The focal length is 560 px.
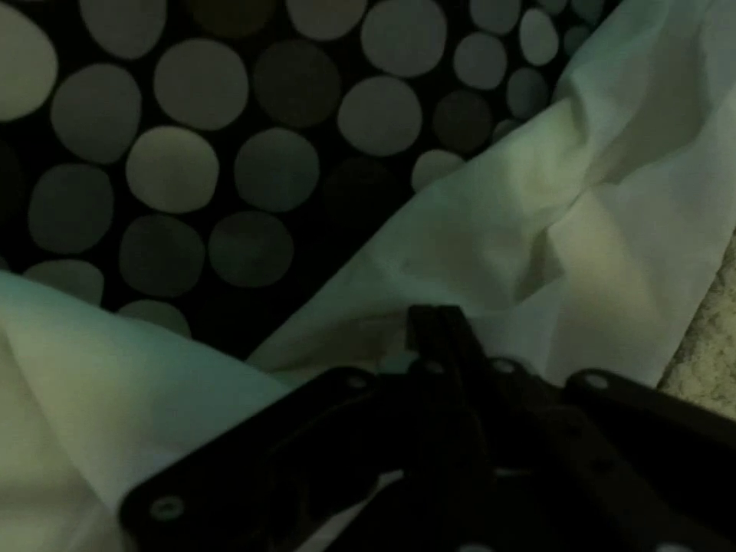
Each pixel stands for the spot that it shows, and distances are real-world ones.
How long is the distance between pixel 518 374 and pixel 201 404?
0.249ft

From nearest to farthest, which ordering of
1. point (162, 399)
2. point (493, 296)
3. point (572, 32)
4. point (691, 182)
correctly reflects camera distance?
point (162, 399)
point (493, 296)
point (572, 32)
point (691, 182)

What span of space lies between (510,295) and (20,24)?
0.519 feet

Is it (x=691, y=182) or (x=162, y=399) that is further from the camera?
(x=691, y=182)

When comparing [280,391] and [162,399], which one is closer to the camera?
[162,399]

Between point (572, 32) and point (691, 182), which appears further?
point (691, 182)

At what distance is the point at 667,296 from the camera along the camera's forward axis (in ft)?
0.87

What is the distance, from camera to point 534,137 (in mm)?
194

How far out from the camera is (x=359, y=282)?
17.6cm

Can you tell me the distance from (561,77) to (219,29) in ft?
0.40

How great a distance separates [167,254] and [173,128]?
3.9 centimetres

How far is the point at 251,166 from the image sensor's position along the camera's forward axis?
0.18 m

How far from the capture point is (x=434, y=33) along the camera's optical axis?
20.2cm

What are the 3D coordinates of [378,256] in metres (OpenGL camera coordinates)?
(0.003, 0.006, -0.179)

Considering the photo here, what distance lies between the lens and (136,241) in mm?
172

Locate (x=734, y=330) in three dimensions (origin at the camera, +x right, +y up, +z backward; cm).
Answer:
(18.5, -2.8, -29.9)

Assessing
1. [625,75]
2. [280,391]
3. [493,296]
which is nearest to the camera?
[280,391]

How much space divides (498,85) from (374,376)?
0.14 meters

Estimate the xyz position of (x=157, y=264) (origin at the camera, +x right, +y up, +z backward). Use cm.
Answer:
(-6.8, 0.4, -17.7)

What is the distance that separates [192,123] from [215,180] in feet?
0.06

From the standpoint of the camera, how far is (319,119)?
7.53 inches

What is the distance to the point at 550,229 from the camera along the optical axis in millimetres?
197

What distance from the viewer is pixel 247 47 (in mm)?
176
